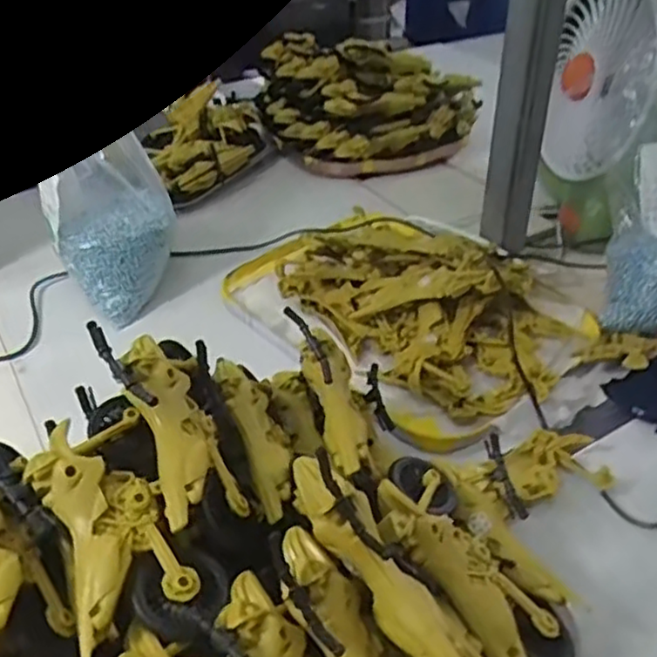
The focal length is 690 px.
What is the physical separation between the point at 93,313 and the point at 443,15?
1.123m

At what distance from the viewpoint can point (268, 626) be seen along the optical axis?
0.854 ft

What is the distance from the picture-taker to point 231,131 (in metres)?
0.773

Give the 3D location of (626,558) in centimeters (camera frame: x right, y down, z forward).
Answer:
(16.6, 12.9, 38.7)

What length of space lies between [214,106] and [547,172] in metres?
0.368

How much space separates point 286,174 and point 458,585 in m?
0.567

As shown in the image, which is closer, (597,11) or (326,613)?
(326,613)

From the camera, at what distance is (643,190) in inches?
20.95

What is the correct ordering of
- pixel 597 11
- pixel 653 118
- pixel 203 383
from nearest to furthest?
pixel 203 383 → pixel 653 118 → pixel 597 11

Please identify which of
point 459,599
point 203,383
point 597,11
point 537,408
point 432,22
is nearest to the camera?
point 459,599

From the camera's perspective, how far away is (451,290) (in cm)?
49.8

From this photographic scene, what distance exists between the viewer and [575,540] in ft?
1.298

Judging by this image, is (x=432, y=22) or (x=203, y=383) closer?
(x=203, y=383)

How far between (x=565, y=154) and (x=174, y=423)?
50.3 cm

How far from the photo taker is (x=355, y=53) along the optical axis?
74.5cm

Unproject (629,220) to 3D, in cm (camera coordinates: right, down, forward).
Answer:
(23.9, -8.6, 54.9)

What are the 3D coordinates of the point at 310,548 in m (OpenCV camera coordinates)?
(-0.007, 0.091, 0.286)

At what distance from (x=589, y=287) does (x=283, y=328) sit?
0.922 ft

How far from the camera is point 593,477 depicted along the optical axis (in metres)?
0.420

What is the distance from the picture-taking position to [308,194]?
29.17 inches

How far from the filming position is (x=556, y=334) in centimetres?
51.9

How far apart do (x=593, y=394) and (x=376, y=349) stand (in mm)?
158

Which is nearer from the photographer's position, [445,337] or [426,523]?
[426,523]
